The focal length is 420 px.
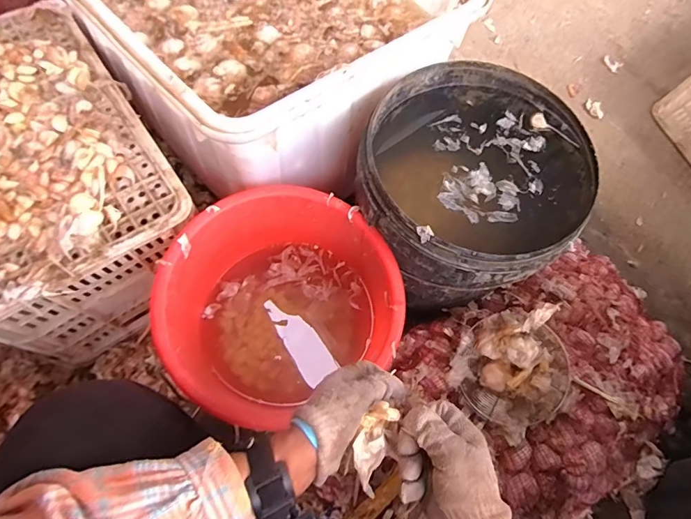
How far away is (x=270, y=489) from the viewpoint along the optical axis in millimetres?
362

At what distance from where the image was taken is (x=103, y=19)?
23.40 inches

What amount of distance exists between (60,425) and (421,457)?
1.072 feet

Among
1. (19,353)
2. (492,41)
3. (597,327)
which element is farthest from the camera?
(492,41)

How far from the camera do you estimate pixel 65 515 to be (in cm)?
31.3

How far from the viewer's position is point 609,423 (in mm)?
656

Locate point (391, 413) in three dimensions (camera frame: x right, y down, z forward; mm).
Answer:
(46, 149, 403)

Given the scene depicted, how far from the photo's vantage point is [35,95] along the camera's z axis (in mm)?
707

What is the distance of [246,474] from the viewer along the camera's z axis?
36.5 centimetres

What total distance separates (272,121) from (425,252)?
26.9 cm

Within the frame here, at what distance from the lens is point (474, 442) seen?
380 mm

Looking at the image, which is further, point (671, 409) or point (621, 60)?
point (621, 60)

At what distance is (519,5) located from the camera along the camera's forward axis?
110.2 cm

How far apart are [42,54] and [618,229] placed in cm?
118.4

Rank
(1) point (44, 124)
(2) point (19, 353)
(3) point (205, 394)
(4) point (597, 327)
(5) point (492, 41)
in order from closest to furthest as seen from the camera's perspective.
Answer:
1. (3) point (205, 394)
2. (1) point (44, 124)
3. (4) point (597, 327)
4. (2) point (19, 353)
5. (5) point (492, 41)

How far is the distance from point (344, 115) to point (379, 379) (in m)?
0.435

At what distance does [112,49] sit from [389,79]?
48.9 centimetres

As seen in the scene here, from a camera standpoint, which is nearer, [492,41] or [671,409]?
[671,409]

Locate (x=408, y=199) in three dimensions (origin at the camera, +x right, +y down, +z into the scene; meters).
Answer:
(0.124, -0.117, 0.800)

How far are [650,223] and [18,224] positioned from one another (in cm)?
123.6

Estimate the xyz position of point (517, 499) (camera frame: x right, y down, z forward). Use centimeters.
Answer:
(26.6, 36.9, 62.1)

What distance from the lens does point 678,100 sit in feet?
3.205

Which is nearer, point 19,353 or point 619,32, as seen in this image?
point 19,353
